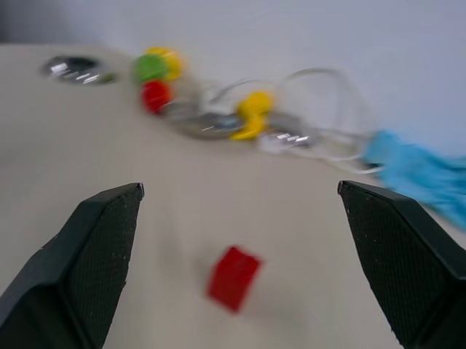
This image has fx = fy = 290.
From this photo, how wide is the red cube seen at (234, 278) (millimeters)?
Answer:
approximately 32 millimeters
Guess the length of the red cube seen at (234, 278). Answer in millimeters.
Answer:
approximately 48 millimeters
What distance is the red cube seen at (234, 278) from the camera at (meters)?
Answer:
approximately 0.215 meters
